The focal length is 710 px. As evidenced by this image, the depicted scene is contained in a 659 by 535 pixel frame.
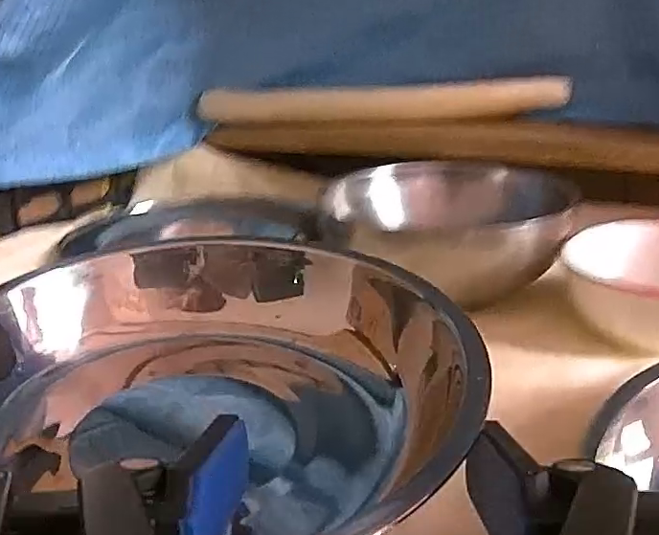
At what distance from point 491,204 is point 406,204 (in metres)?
0.044

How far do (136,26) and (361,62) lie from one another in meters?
0.149

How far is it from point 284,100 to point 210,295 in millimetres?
248

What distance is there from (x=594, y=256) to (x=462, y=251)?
0.067 metres

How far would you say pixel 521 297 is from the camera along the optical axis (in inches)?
12.95

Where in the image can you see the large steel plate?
(194, 355)

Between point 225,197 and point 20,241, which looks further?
point 225,197

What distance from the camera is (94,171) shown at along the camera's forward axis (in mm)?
419

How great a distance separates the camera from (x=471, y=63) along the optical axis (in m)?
0.444

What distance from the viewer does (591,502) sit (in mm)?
83

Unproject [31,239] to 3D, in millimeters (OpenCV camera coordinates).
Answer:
(-166, -15, 369)

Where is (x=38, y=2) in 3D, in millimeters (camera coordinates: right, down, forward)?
(-158, -143, 341)

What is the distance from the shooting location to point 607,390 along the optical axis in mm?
244

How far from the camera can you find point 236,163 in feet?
1.536

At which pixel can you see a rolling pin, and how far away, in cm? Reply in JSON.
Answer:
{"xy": [386, 97], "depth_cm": 42.4}

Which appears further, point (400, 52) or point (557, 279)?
point (400, 52)

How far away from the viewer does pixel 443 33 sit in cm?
44.1

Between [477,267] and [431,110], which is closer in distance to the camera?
[477,267]

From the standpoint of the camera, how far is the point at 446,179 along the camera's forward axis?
1.203ft
